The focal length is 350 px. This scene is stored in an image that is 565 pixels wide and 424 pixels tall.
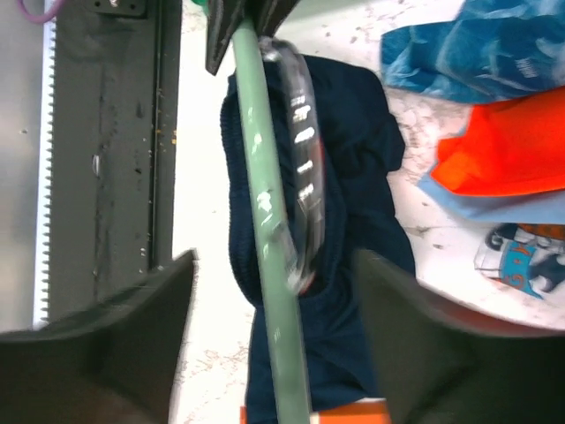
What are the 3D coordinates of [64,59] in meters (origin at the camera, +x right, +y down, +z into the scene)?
(-0.256, -0.181, 0.404)

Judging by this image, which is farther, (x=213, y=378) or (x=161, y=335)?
(x=213, y=378)

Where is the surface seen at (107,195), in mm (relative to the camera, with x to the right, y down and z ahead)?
(-206, -20, 406)

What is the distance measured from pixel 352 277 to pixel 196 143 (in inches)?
9.61

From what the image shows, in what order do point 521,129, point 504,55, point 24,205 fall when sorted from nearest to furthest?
point 504,55 → point 521,129 → point 24,205

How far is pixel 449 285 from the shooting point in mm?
445

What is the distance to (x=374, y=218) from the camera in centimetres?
40.0

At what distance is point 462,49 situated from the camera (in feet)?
1.15

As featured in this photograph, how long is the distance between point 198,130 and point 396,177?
256 millimetres

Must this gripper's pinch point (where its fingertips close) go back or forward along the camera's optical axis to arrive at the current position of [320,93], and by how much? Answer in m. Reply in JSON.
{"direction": "forward", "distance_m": 0.225}

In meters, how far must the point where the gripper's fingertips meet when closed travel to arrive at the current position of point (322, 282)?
0.21

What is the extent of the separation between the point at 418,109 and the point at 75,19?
1.431 feet

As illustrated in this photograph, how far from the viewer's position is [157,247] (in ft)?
1.37

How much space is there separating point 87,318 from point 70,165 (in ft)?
1.27

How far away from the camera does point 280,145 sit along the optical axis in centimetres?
40.4

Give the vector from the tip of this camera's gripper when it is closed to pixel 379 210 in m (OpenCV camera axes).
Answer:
(0.116, -0.023, 0.251)

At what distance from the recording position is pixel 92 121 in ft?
1.33

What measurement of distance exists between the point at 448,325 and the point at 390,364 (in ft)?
0.14

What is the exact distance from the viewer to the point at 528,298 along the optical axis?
0.46m

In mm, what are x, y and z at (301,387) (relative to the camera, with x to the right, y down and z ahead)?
(7, 60, 118)

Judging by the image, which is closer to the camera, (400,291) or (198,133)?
(400,291)

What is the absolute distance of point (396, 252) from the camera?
1.356 feet

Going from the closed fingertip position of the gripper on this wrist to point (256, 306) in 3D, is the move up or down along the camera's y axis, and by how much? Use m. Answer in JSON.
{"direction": "down", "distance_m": 0.078}

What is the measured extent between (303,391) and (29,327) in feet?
1.36

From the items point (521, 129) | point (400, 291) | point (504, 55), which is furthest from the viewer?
point (521, 129)

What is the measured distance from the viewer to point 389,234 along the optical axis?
40.4 centimetres

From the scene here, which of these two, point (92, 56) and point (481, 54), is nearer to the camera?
point (481, 54)
